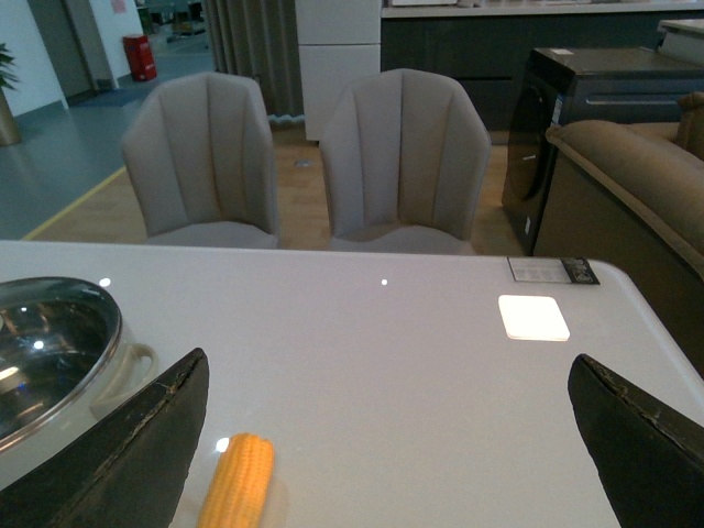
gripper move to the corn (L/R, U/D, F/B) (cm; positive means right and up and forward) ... (-10.8, -27.7, 15.4)
